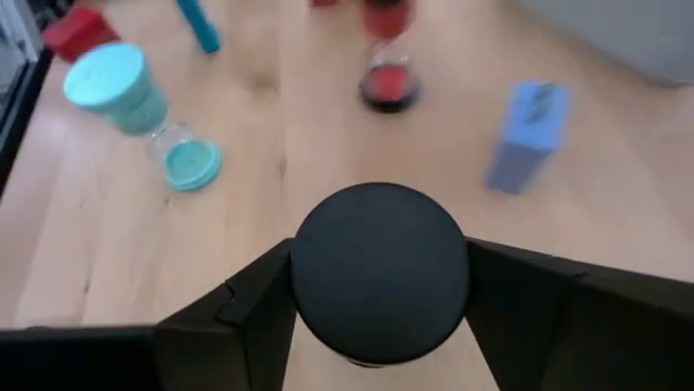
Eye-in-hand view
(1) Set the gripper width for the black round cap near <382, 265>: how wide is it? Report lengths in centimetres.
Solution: 4.3 cm
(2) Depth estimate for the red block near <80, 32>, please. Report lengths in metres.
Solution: 0.278 m
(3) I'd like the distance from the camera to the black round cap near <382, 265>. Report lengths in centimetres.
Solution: 8.7 cm
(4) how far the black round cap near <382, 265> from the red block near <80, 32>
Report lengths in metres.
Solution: 0.326 m
